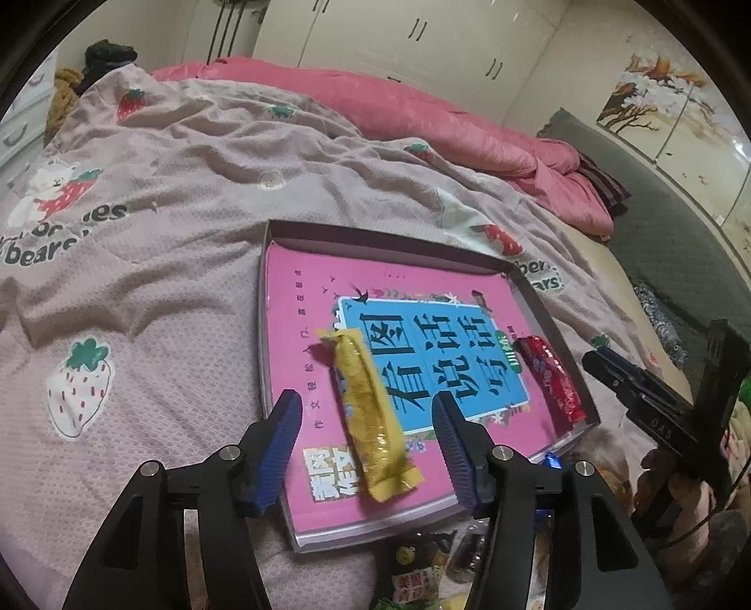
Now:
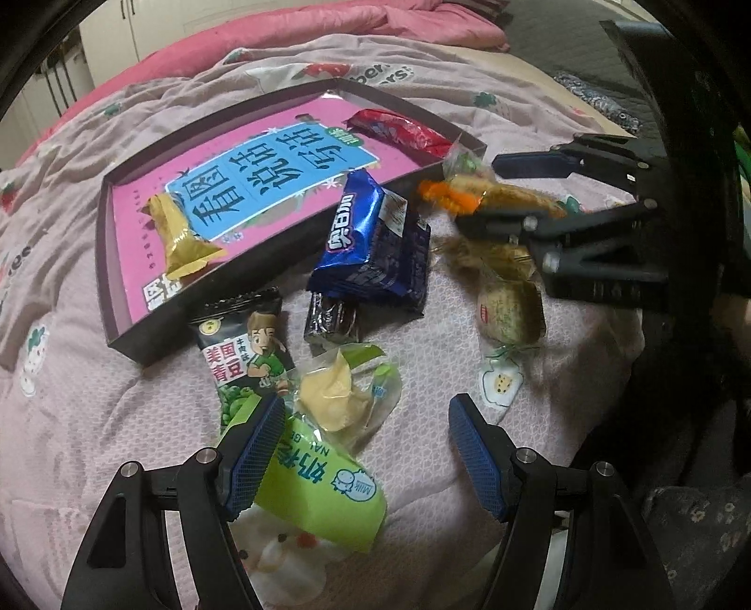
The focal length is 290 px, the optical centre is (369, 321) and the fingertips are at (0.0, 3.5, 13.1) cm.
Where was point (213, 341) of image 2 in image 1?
[405, 569]
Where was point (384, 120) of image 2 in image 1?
[549, 363]
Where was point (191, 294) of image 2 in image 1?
[398, 529]
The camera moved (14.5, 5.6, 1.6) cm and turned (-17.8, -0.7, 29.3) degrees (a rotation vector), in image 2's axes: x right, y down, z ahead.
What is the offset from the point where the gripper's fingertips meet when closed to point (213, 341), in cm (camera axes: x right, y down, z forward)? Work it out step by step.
Same point in image 1: (405, 569)
Lens distortion: too large to triangulate
Depth by eye: about 12.2 cm
Right of the camera: about -7.3 cm
Down from the camera: about 0.9 cm
From the fingertips = (right, down, depth) - fingertips = (-7.3, 0.9, 12.2) - (0.0, 3.5, 13.1) = (-7.3, -2.6, -0.9) cm
Would closing now pinch that exact spot? no
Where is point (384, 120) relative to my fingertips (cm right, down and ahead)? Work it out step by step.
Same point in image 1: (549, 363)
Lens distortion: too large to triangulate
Depth by eye: about 21.3 cm
Right of the camera: about 1.4 cm
Down from the camera: about -17.9 cm
From the fingertips = (right, down, depth) - fingertips = (1.4, -17.9, 21.3) - (0.0, 3.5, 13.1) = (1.4, -21.4, 8.2) cm
Would closing now pinch that exact spot? no
